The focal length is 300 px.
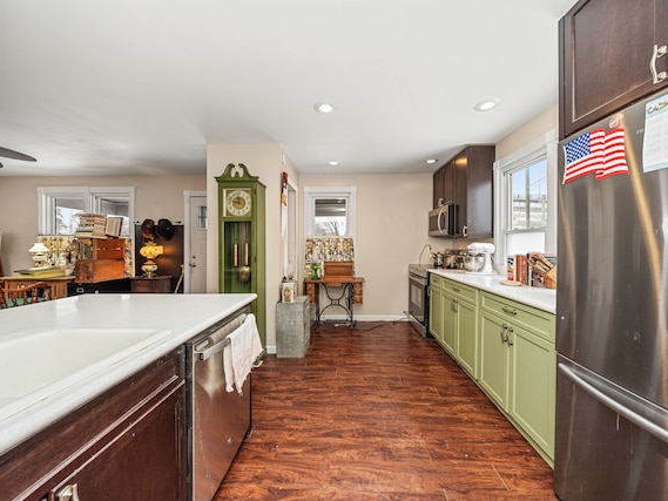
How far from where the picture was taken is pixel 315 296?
15.0ft

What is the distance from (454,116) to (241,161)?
229 cm

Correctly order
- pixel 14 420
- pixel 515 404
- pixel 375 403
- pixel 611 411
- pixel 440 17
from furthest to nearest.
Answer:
pixel 375 403
pixel 515 404
pixel 440 17
pixel 611 411
pixel 14 420

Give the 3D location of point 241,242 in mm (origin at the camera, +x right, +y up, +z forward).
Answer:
(-1027, 91, 3379)

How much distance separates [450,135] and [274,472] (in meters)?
3.20

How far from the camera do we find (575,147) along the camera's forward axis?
1273 millimetres

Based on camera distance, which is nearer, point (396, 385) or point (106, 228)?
point (396, 385)

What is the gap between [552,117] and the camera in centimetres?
239

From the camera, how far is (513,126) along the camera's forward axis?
2.82 m

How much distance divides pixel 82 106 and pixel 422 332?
13.6 feet

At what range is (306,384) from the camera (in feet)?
8.50

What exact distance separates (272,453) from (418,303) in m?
2.79

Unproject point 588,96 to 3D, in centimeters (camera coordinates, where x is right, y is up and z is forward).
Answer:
(110, 66, 125)

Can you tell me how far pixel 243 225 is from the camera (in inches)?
132

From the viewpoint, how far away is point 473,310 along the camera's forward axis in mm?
2442

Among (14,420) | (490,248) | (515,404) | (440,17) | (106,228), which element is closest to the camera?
(14,420)

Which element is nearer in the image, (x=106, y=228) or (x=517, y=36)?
(x=517, y=36)

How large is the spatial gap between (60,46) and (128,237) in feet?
12.3

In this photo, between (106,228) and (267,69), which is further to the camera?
(106,228)

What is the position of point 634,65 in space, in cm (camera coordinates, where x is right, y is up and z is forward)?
(110, 68, 106)

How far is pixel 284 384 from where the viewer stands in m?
2.60

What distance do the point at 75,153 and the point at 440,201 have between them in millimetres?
4826

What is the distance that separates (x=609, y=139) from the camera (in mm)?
1097
